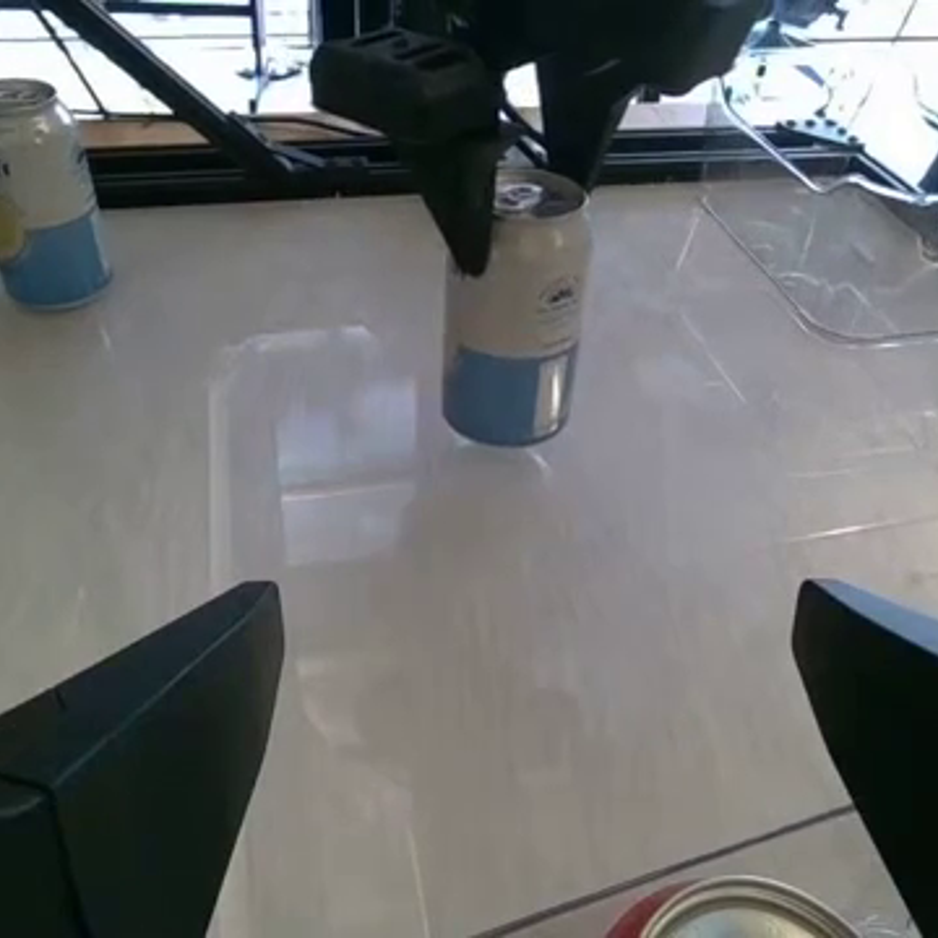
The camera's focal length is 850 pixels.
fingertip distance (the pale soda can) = 0.280 m
